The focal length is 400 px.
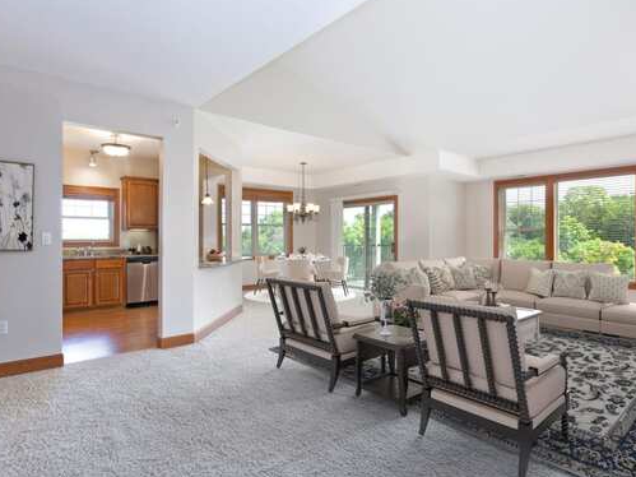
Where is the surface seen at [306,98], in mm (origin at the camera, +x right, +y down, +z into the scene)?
(-168, -2049, 5864)

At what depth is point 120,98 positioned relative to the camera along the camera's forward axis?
4136 millimetres

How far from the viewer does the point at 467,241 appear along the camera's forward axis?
8374 mm

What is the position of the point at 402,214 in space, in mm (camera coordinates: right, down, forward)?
(1716, -481, 8148)

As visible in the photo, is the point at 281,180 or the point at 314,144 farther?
the point at 281,180

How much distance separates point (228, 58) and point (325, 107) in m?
2.85

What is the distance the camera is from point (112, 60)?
346 centimetres

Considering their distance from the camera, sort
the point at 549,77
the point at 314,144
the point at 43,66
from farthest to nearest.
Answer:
the point at 314,144 > the point at 549,77 > the point at 43,66

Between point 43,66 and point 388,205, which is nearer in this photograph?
point 43,66

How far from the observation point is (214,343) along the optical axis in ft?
15.1

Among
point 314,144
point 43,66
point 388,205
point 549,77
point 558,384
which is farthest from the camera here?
point 388,205

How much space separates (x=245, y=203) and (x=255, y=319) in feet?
13.3

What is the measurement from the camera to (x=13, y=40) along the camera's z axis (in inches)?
123

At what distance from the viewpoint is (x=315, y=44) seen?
5086mm

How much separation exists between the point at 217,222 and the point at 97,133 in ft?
6.90

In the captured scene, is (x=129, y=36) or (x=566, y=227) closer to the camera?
(x=129, y=36)

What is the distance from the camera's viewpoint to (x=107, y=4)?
268cm

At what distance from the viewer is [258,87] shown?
5.25 metres

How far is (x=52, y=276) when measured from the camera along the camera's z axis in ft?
12.4

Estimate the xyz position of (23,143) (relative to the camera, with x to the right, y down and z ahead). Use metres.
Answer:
(-2.67, -0.86, 3.64)

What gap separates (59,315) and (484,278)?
5547 mm

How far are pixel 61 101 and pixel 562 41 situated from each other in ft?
16.9

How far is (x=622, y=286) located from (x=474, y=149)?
10.6ft
